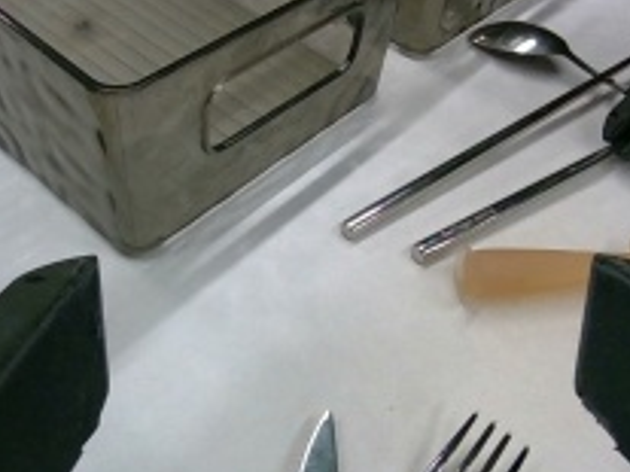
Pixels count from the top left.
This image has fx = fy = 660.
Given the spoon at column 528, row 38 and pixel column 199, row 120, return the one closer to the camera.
pixel column 199, row 120
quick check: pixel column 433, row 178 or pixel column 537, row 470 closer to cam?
pixel column 537, row 470
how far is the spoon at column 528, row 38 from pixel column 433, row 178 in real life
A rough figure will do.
122mm
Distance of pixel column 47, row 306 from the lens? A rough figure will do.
80mm
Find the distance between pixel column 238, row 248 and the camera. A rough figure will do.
247mm
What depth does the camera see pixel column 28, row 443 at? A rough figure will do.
72mm
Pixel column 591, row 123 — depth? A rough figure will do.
322mm
